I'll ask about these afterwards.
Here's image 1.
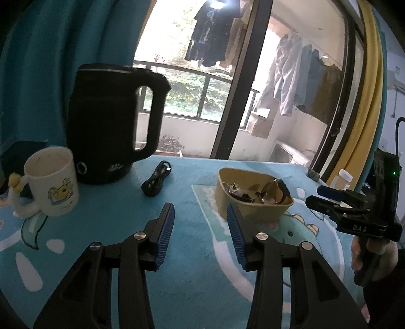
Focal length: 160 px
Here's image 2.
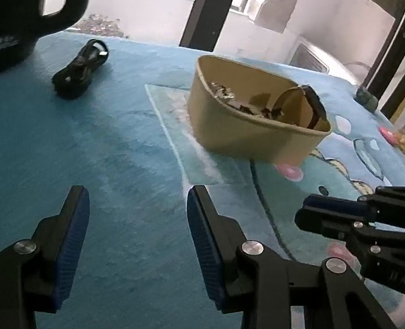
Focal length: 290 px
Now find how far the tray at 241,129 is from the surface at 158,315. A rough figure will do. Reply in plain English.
Somewhere around 17 centimetres.
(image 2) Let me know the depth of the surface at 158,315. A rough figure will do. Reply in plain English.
I'd estimate 16 centimetres.
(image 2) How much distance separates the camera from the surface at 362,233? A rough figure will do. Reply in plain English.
17 centimetres, roughly.
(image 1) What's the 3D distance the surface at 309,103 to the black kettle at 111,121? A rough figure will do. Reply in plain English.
151 centimetres or so.
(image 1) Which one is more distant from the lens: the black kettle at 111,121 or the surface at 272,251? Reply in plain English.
The black kettle at 111,121, by depth.
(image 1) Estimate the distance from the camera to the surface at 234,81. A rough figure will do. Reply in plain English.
The camera is 51 centimetres from the surface at 234,81.
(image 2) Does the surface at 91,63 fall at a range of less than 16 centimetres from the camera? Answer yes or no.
no
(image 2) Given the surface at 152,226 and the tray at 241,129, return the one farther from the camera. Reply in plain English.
The more distant is the tray at 241,129.
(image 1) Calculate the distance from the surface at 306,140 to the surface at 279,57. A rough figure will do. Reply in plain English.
Roughly 137 centimetres in a straight line.
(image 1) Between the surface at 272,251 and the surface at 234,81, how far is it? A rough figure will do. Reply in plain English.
Around 58 centimetres.
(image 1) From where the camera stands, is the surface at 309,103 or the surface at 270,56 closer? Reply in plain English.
The surface at 309,103 is nearer the lens.
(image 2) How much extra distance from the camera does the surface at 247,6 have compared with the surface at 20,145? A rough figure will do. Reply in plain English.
181 centimetres farther.
